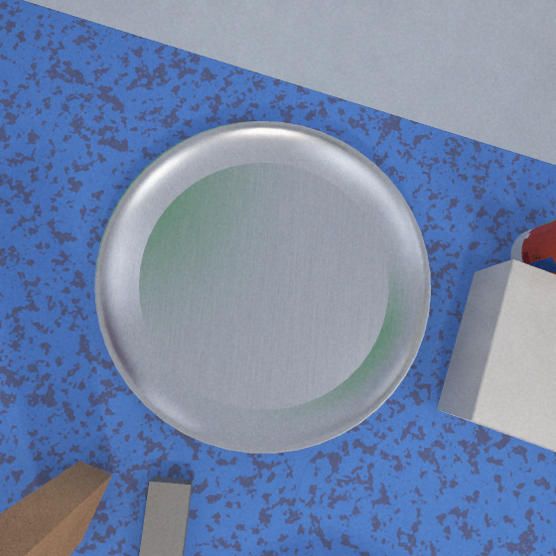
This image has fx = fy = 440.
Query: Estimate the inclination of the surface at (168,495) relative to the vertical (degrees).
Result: 90 degrees
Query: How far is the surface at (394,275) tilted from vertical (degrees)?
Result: 68 degrees
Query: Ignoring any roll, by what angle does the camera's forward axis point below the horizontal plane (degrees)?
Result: 80 degrees
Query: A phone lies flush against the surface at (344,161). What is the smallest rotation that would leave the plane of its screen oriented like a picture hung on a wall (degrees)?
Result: 58 degrees
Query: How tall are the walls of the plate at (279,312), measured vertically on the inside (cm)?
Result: 1.7 centimeters
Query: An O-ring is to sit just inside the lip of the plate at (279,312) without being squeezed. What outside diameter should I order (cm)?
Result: 25.0 centimeters
